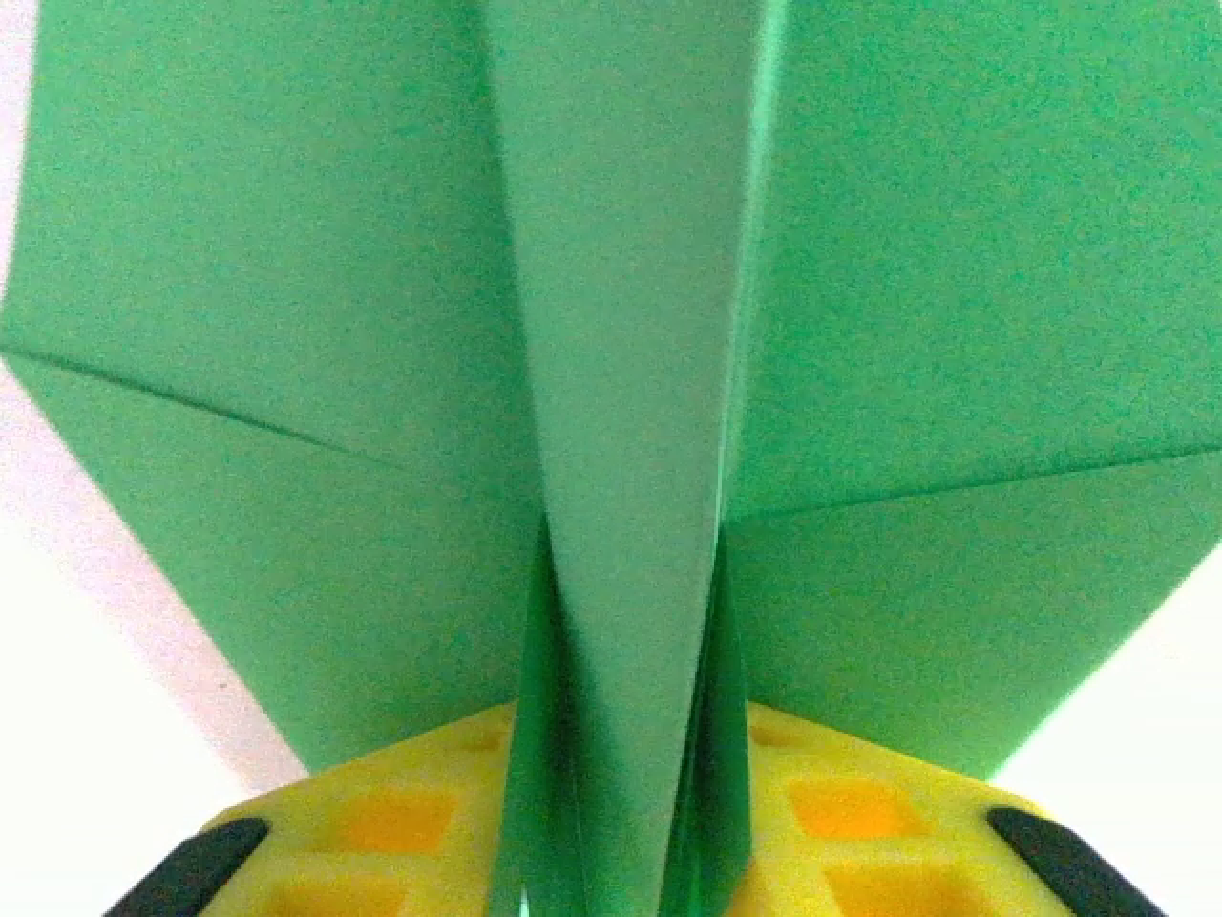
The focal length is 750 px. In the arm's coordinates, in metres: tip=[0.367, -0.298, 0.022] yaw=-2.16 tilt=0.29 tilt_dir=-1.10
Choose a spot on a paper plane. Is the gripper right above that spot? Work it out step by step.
Paper plane: pixel (631, 383)
Spot straight below the gripper: (624, 736)
Error right in the image ≈ 0.002 m
Error up in the image ≈ 0.044 m
Image right, in the arm's axes = (cos(yaw), sin(yaw)) = (cos(-2.16), sin(-2.16)) = (-0.556, -0.831)
Image up, in the arm's axes = (-sin(yaw), cos(yaw)) = (0.831, -0.556)
Move = error right × image right + error up × image up = 0.002 × (-0.556, -0.831) + 0.044 × (0.831, -0.556) = (0.035, -0.026) m
New position = tip + move = (0.367, -0.298) + (0.035, -0.026) = (0.402, -0.324) m
Distance to move = √(0.035² + (-0.026)²) = 0.044 m
Lined up (within 0.02 m)? 0.044 ≥ 0.02, so no
